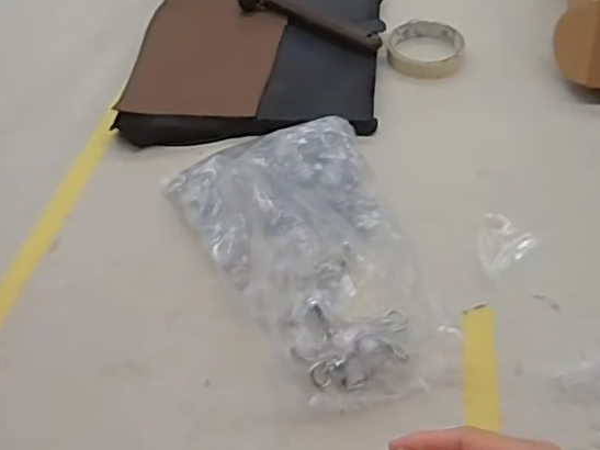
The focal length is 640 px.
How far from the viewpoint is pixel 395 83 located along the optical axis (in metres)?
0.694

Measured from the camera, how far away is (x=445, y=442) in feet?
1.065

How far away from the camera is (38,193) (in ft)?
2.126

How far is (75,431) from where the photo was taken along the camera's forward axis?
18.00 inches

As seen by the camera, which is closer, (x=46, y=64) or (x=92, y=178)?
(x=92, y=178)

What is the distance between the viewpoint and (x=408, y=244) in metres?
0.532

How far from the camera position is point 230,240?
0.528 m

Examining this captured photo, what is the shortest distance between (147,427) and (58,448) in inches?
2.40

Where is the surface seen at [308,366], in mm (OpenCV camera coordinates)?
(6, 100, 457)

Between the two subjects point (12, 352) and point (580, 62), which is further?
point (580, 62)

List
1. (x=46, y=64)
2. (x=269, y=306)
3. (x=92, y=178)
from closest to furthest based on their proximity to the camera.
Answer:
(x=269, y=306), (x=92, y=178), (x=46, y=64)

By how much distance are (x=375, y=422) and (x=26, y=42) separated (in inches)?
25.74

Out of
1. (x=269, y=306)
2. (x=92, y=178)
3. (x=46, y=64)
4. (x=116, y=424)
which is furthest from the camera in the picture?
(x=46, y=64)

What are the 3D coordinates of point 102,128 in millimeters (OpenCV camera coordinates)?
(-204, -99, 665)

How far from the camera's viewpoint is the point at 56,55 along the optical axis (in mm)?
788

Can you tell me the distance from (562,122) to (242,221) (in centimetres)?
33.1

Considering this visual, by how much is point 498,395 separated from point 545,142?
270 millimetres

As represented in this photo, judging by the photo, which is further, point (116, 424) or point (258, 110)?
point (258, 110)

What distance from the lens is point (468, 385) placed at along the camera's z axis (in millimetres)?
465

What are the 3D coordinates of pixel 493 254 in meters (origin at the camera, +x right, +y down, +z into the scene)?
(0.160, 0.024, 0.534)

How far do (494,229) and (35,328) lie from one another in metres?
0.391

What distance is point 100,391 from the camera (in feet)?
1.581

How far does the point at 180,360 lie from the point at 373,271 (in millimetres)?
168
